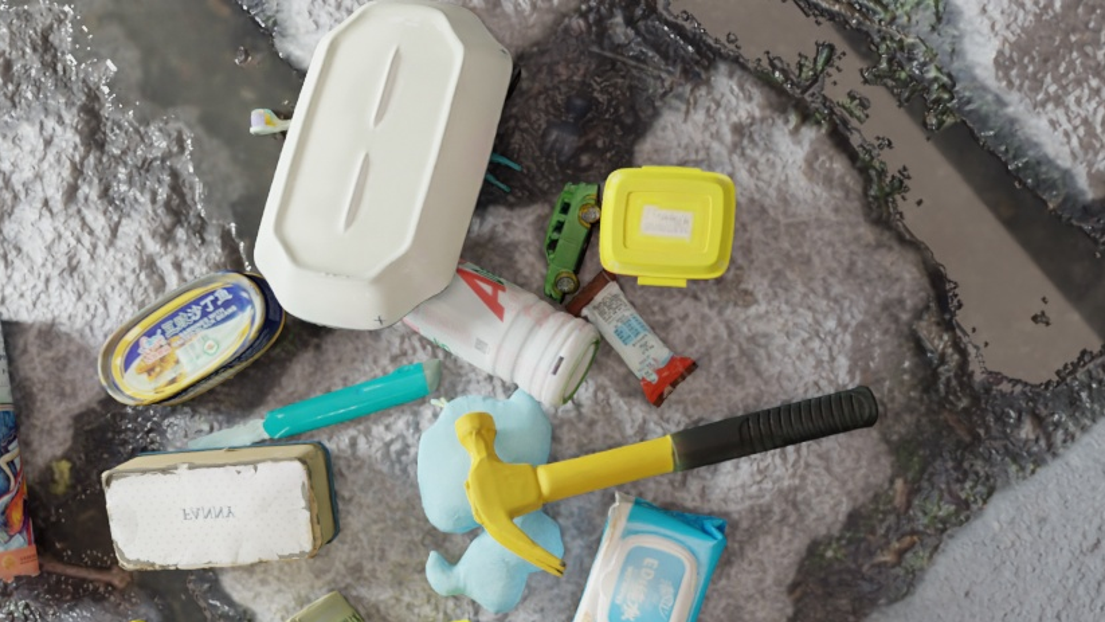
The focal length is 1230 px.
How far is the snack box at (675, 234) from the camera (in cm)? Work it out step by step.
Opposite edges: (599, 226), (735, 226)
True size across the line of sight ~ 9.7 cm
Size in the image = 735 - 599 = 136 px
Depth = focal length * true size / size in the image = 1230 * 9.7 / 136 = 87.7 cm
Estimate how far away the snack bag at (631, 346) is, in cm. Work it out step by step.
Opposite edges: (582, 287), (677, 386)
True size across the line of sight ~ 10.2 cm
Size in the image = sqrt((677 - 582)**2 + (386 - 287)**2) = 137 px
Depth = focal length * true size / size in the image = 1230 * 10.2 / 137 = 91.6 cm
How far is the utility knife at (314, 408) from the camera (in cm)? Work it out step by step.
Opposite edges: (184, 448), (439, 373)
True size across the line of sight ~ 20.9 cm
Size in the image = sqrt((439 - 184)**2 + (448 - 373)**2) = 266 px
Depth = focal length * true size / size in the image = 1230 * 20.9 / 266 = 96.6 cm
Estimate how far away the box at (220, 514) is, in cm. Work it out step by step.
Opposite edges: (107, 517), (336, 499)
True size across the line of sight ~ 17.8 cm
Size in the image = sqrt((336 - 107)**2 + (517 - 499)**2) = 230 px
Depth = focal length * true size / size in the image = 1230 * 17.8 / 230 = 95.2 cm
